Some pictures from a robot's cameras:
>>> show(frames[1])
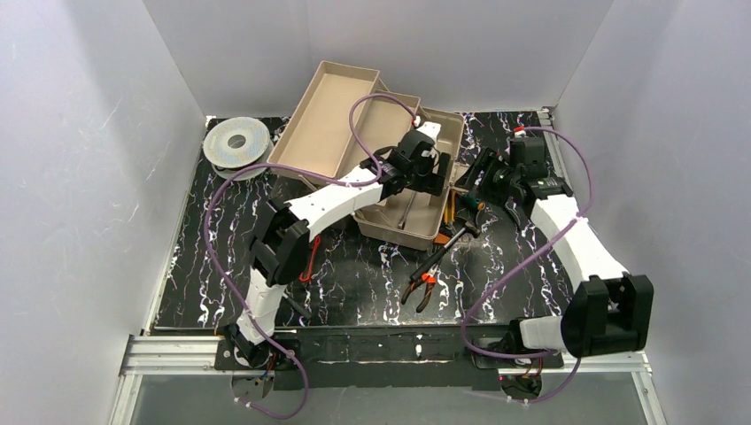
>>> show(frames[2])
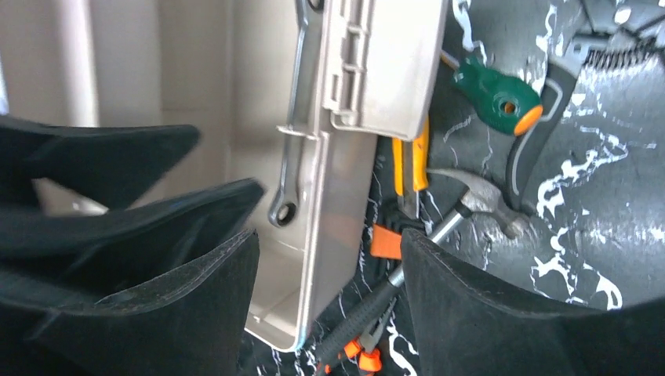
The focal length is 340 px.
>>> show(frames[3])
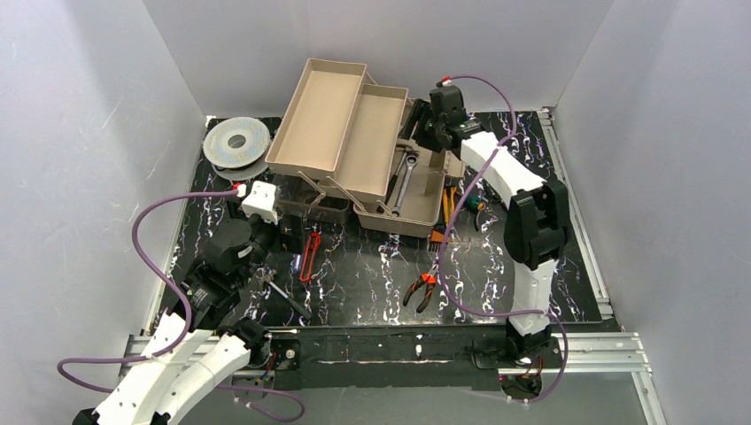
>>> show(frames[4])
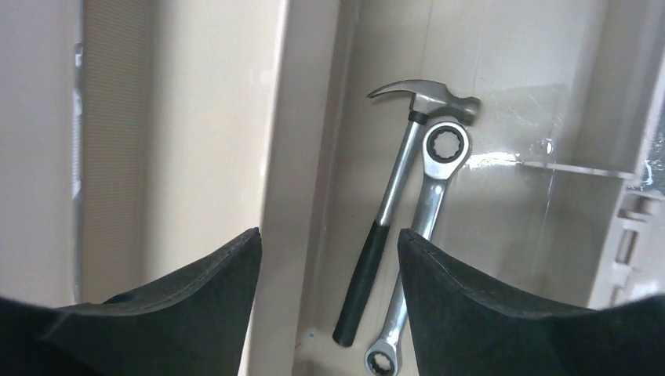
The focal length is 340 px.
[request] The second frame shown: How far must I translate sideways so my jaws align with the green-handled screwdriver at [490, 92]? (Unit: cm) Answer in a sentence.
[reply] The lateral move that lines the hand up with the green-handled screwdriver at [490, 92] is 10.9 cm to the right.
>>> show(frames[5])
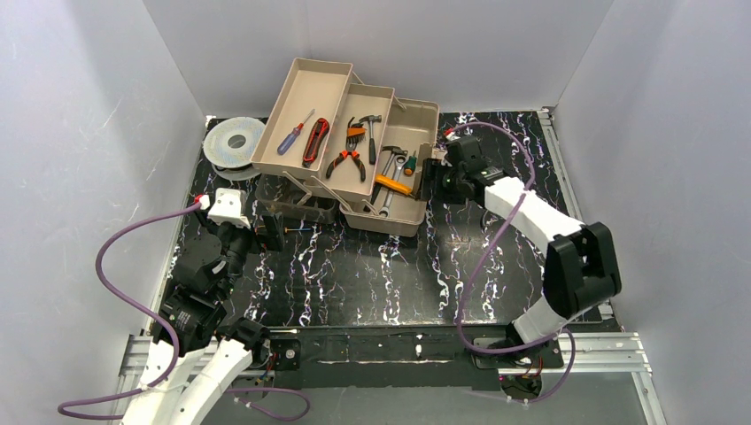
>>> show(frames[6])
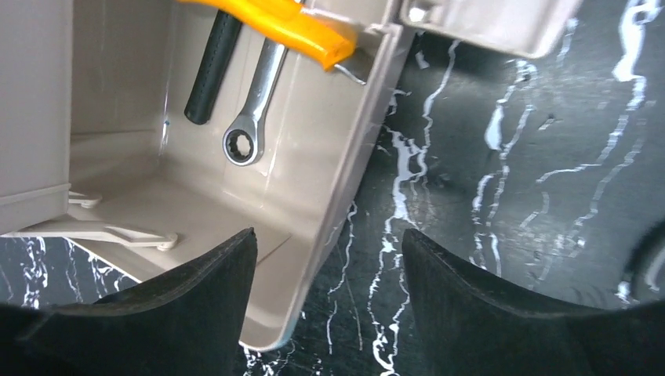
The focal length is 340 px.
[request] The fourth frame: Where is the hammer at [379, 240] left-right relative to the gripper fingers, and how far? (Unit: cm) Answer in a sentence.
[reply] For the fingers to line up with the hammer at [379, 240], the hand should shift 4.9 cm to the right.
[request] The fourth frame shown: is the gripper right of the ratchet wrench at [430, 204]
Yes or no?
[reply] No
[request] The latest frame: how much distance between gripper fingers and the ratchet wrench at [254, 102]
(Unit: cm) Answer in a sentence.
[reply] The distance from the fingertips to the ratchet wrench at [254, 102] is 14.4 cm.
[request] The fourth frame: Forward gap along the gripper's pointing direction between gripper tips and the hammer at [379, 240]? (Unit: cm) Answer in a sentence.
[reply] The fingertips would come level with the hammer at [379, 240] after a forward move of 7.4 cm.
